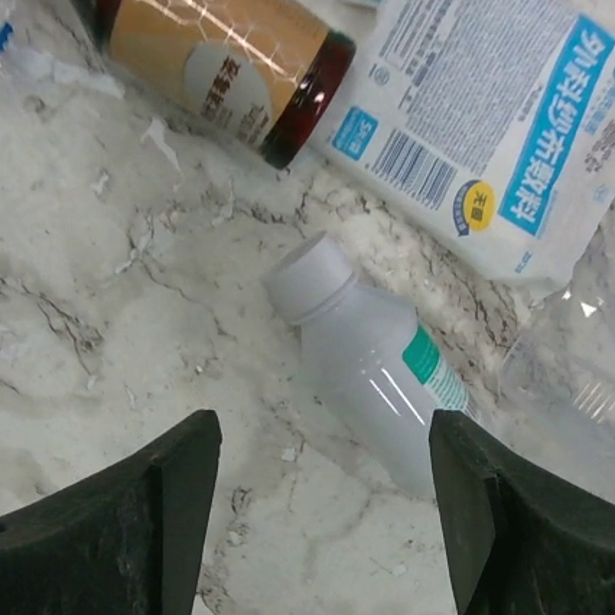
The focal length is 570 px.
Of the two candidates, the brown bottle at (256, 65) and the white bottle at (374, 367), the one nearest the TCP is the white bottle.
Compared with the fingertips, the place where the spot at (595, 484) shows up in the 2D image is lower.
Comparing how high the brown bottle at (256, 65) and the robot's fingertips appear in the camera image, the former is higher.
